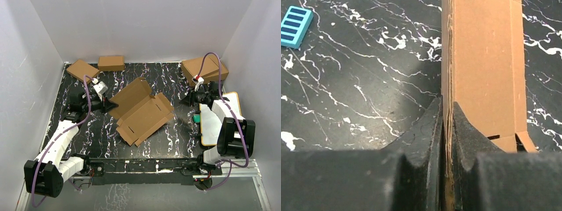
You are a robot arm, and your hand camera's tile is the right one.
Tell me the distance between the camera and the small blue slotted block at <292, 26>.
Roughly 351mm

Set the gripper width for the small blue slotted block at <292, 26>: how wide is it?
Roughly 34mm

